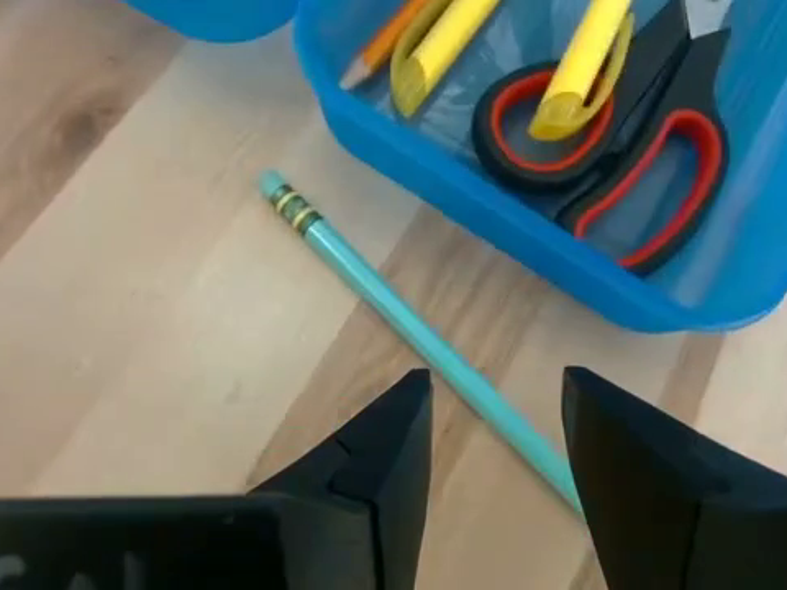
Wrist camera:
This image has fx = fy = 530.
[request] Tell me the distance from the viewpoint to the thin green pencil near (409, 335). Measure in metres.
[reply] Approx. 0.154 m
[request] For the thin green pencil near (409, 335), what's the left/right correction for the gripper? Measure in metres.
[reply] Left by 0.021 m
